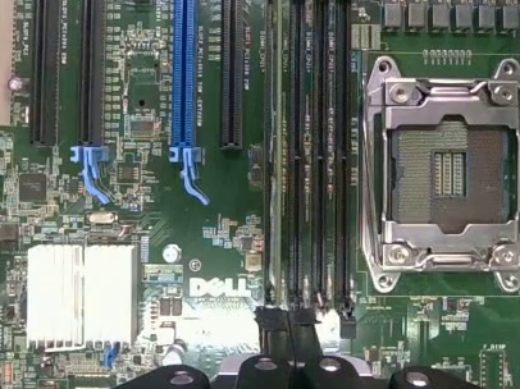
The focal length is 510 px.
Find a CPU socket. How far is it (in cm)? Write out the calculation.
Location: (452, 198)
Opposite edges: (454, 79), (454, 270)
Apparent size = 270 − 79 = 191 px
True size ≈ 8.3 cm
Distance from the camera = focal length × true size ÷ apparent size = 510 × 8.3 ÷ 191 = 22.2 cm
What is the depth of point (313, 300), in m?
0.218
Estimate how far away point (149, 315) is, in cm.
22.0
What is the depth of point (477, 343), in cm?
22.1
